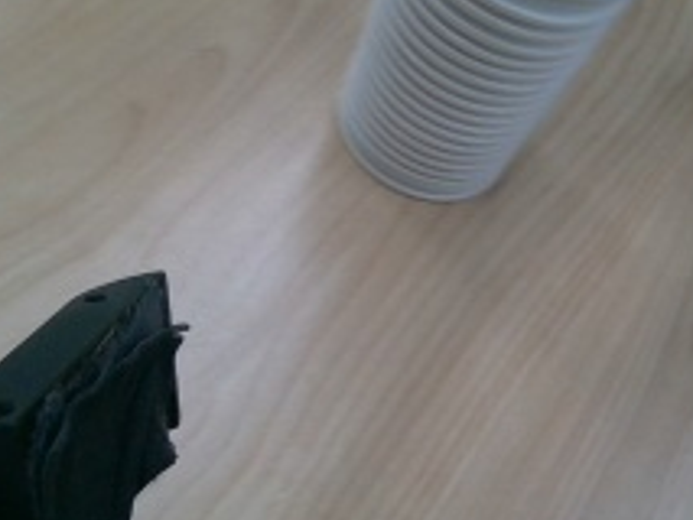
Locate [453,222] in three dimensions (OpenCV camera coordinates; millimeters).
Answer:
(42, -14, 274)

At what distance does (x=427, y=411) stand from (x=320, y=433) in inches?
1.49

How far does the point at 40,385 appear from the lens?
0.229 ft

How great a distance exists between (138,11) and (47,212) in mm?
97

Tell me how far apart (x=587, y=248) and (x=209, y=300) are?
151 millimetres

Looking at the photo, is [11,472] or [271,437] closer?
[11,472]

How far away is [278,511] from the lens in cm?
21.0

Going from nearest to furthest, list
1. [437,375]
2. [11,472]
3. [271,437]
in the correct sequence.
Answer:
[11,472], [271,437], [437,375]

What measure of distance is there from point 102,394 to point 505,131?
0.193 metres

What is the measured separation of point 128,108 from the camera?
26.5 centimetres

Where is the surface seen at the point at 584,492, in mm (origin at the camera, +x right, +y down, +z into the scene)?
(82, 80, 234)

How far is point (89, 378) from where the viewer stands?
0.250 ft

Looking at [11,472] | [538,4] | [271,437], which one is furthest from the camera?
[271,437]

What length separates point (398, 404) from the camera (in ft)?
0.768

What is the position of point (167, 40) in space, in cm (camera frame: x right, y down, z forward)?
(-6.9, -8.5, 28.4)

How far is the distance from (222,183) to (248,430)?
3.57 inches

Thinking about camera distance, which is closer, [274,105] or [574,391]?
[574,391]

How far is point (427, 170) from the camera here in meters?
0.260

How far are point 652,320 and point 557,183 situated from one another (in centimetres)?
6.8

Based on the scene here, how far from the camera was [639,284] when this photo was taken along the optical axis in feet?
0.922

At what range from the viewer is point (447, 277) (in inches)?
10.31

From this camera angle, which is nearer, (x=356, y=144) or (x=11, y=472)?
(x=11, y=472)

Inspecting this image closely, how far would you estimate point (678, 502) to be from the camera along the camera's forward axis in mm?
240
